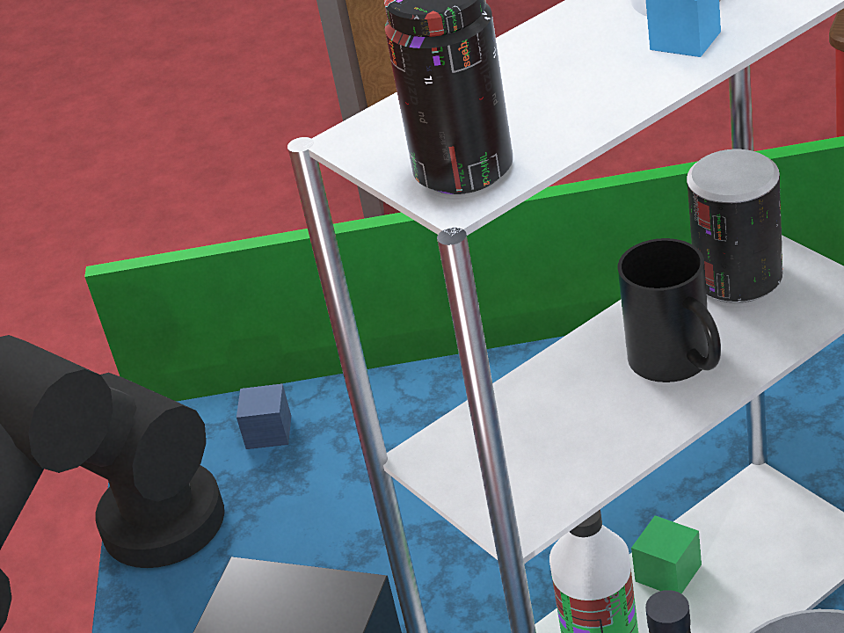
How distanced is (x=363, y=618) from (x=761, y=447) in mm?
446

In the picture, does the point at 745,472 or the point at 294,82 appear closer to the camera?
the point at 745,472

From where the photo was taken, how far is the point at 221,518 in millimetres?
1737

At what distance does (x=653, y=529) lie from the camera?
1.57 meters

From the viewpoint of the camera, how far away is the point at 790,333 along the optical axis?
1374mm

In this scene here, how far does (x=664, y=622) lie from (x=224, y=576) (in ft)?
1.73

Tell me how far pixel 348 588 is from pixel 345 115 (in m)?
2.06

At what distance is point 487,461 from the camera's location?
114.6 cm

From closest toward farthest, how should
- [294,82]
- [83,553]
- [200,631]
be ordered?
[200,631], [83,553], [294,82]

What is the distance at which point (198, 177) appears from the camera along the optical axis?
397.7 centimetres

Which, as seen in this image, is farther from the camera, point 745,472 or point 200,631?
point 745,472

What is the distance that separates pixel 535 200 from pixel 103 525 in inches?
23.40

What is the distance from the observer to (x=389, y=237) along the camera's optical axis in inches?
75.44

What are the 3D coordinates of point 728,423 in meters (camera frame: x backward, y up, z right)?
(-1.742, -0.110, 0.315)

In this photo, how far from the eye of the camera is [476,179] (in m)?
1.06

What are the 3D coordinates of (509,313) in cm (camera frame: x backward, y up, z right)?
(-199.4, 0.4, 10.3)

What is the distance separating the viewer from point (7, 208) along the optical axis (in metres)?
4.00
